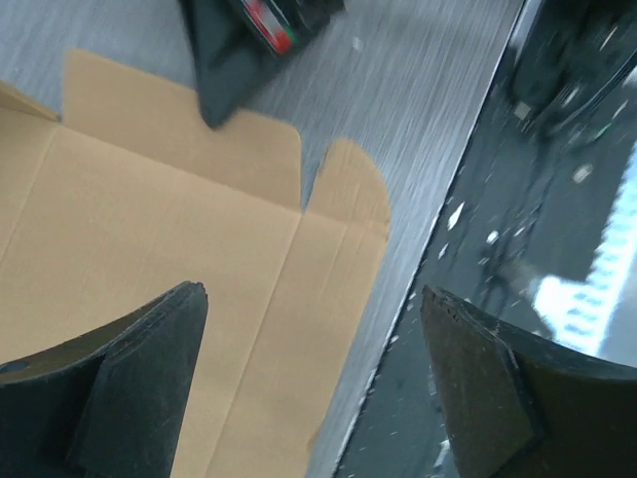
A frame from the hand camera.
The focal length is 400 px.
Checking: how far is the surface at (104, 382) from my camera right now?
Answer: 0.078 m
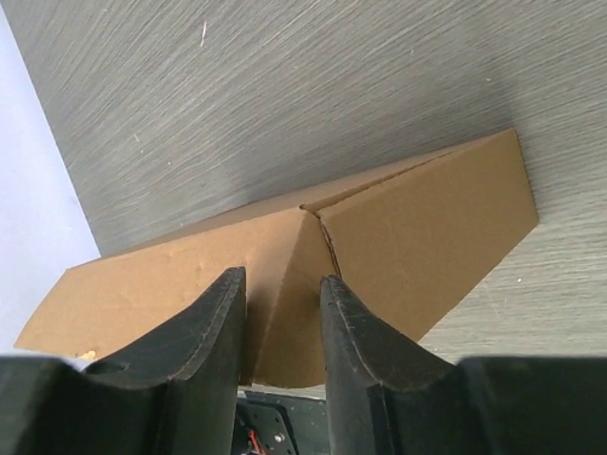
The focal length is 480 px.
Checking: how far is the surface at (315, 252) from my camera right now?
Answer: 0.148 m
